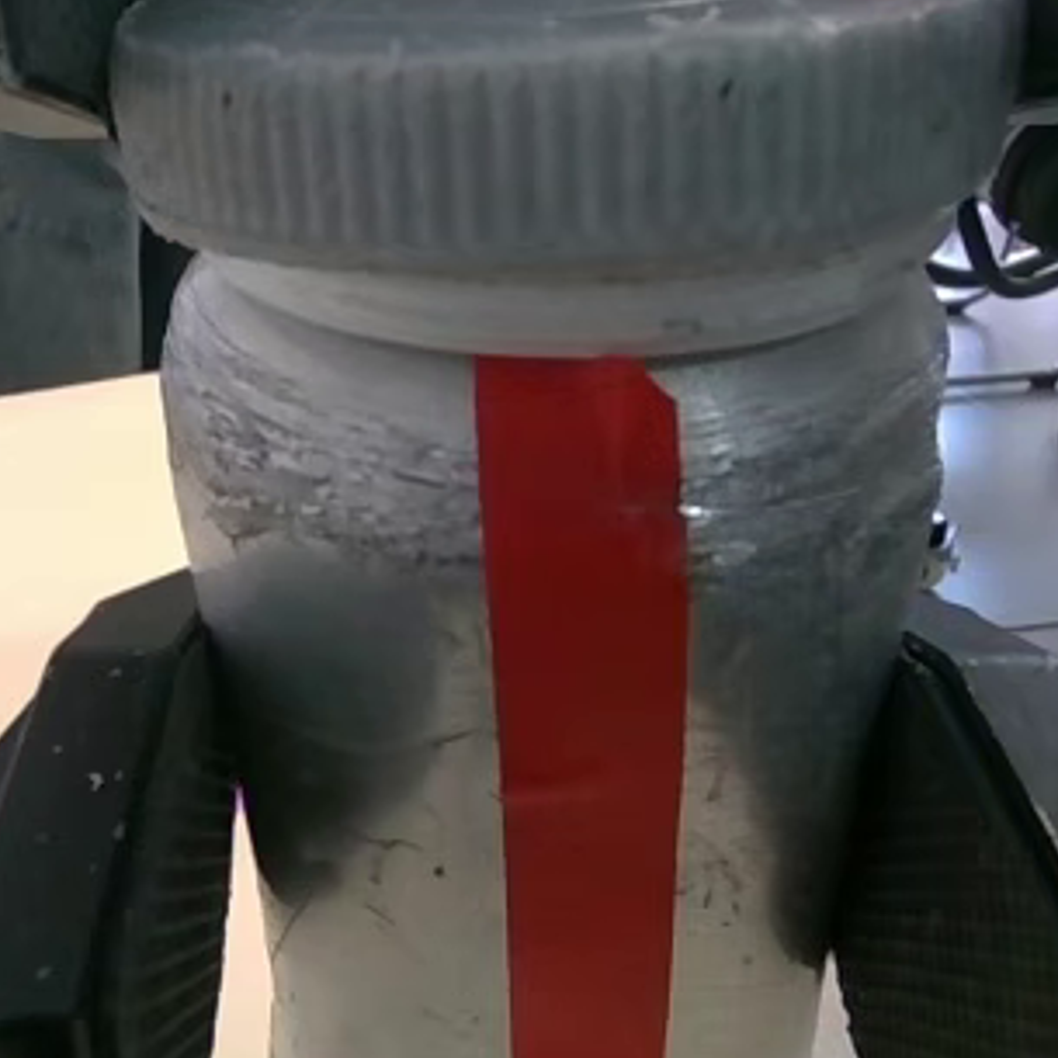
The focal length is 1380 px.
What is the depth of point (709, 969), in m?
0.080
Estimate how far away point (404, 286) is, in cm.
6.2
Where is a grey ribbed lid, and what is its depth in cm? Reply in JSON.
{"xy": [626, 84], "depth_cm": 5.6}
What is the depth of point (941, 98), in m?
0.061
